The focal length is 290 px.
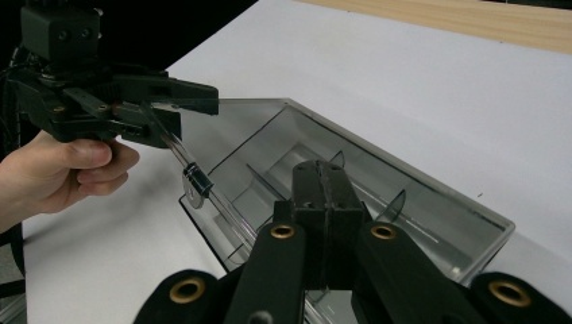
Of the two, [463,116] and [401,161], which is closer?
[401,161]

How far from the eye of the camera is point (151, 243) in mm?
277

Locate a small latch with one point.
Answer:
(197, 185)

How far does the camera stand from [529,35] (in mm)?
302

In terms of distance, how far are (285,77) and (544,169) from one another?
0.873 ft

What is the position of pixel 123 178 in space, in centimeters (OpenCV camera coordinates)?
(-15.2, 1.6, 27.4)

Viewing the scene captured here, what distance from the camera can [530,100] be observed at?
0.233 m

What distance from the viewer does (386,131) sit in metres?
0.262

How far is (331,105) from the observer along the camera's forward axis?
0.306 m

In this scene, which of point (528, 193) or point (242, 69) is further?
point (242, 69)

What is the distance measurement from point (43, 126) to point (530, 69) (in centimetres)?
38.4

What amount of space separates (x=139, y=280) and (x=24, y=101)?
0.164 metres

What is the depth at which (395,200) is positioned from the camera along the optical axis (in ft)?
0.665

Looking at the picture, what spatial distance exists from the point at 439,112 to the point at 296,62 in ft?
0.621

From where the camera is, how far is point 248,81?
1.268 feet

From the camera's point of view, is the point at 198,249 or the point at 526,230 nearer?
the point at 526,230

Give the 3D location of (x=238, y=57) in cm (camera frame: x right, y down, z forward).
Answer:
(-7.0, -15.5, 43.5)

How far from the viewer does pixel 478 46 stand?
0.287 meters
